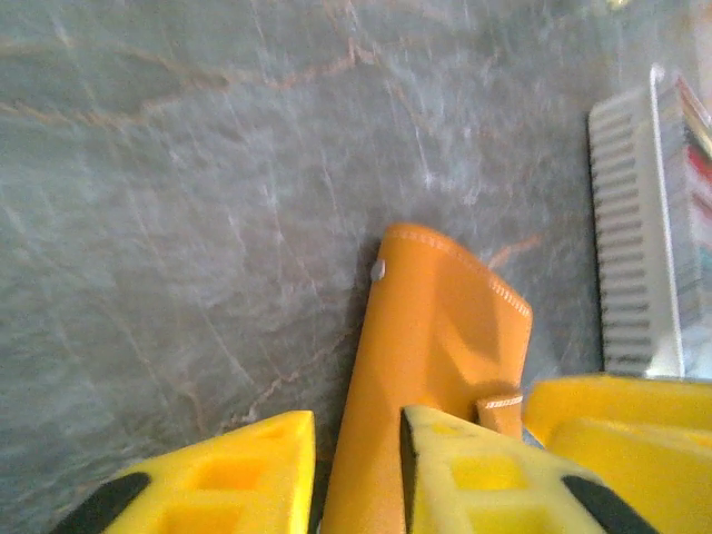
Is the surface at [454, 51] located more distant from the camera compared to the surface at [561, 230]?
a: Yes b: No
b: No
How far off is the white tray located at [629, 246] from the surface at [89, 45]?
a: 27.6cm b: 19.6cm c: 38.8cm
a: 27.6cm
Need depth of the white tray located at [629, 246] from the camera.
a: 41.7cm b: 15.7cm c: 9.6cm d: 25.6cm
d: 25.6cm
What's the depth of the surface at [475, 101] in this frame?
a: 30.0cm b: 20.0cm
b: 20.0cm
